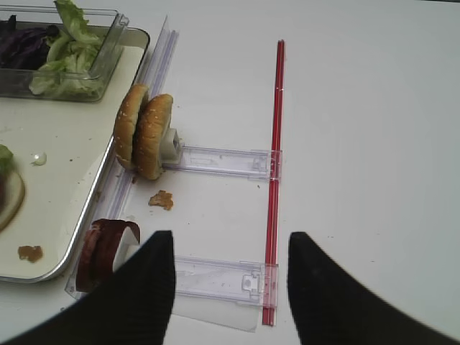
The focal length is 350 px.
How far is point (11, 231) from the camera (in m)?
0.352
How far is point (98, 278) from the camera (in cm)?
28.5
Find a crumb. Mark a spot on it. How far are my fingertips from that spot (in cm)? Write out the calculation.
Where the fingertips would meet: pixel (231, 258), depth ~ 11.9 cm
Crumb: pixel (162, 199), depth ~ 37.4 cm
Ahead = object depth - fingertip depth = 37.4 - 11.9 = 25.5 cm
Right of the fingertips ~ -7.4 cm
Down from the fingertips ~ 0.7 cm
Total distance = sqrt(ahead**2 + right**2 + down**2) = sqrt(25.5**2 + (-7.4)**2 + 0.7**2) = 26.6 cm
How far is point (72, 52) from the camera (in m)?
0.475
